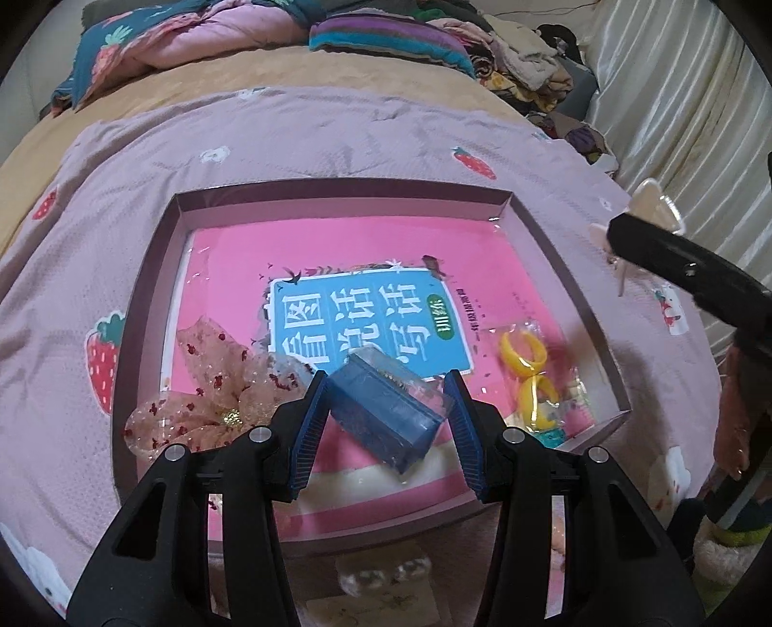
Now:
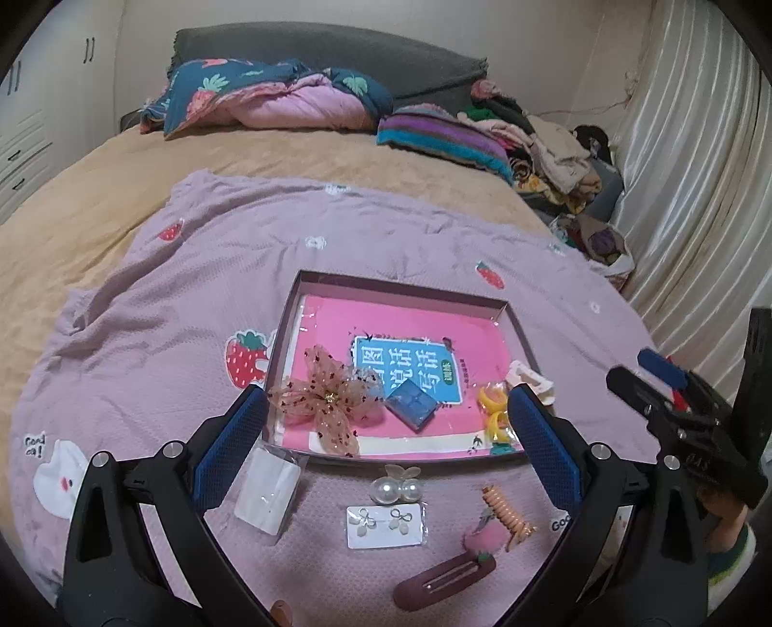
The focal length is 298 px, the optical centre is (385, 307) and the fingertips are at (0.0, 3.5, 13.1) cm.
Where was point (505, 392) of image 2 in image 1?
[540, 337]
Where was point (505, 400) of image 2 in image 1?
[542, 352]
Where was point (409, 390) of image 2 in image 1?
[374, 373]
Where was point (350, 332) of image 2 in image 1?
[261, 275]
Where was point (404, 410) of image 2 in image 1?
[370, 416]
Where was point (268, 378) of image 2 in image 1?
[116, 403]
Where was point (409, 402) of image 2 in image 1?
[377, 396]
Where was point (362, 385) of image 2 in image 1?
[276, 393]
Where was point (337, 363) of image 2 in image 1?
[235, 348]
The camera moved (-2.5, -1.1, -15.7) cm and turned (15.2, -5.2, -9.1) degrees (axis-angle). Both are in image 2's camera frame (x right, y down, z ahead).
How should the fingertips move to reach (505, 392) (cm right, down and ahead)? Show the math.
Same point in image 1: (540, 337)
Lens distortion: large, but it has little effect on this depth
With the camera's turn undone = (540, 337) rotated by (-15.2, 5.2, 9.1) degrees = (576, 456)
Parallax in x = 576 - 505 = 71 px
Pixels from centre = 576 - 385 = 191 px
Depth = (focal length × move right - pixels from centre × move ahead) / parallax = (298 × (-2.5) - 191 × (-15.7)) / 71 = (-745 - (-2998.7)) / 71 = 2253.7 / 71 = 31.7 cm
Right of the camera ≈ 14.0 cm
Down from the camera ≈ 9.9 cm
Offset = (right, down, depth) - fingertips = (14.0, 9.9, 31.7) - (0.0, 3.5, 13.1) = (14.0, 6.4, 18.6) cm
Would closing now pinch that exact spot? no
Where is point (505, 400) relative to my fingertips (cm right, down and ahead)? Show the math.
Same point in image 1: (542, 352)
Lens distortion: large, but it has little effect on this depth
With the camera's turn undone = (542, 352) rotated by (-15.2, 5.2, 9.1) degrees = (578, 475)
Parallax in y = 475 - 400 = 75 px
Pixels from centre = 475 - 307 = 168 px
Depth = (focal length × move down - pixels from centre × move ahead) / parallax = (298 × (-1.1) - 168 × (-15.7)) / 75 = (-327.8 - (-2637.6)) / 75 = 2309.8 / 75 = 30.8 cm
Right of the camera ≈ 13.6 cm
Down from the camera ≈ 10.6 cm
Offset = (right, down, depth) - fingertips = (13.6, 10.6, 30.8) - (0.0, 3.5, 13.1) = (13.6, 7.1, 17.7) cm
Would closing now pinch that exact spot? no
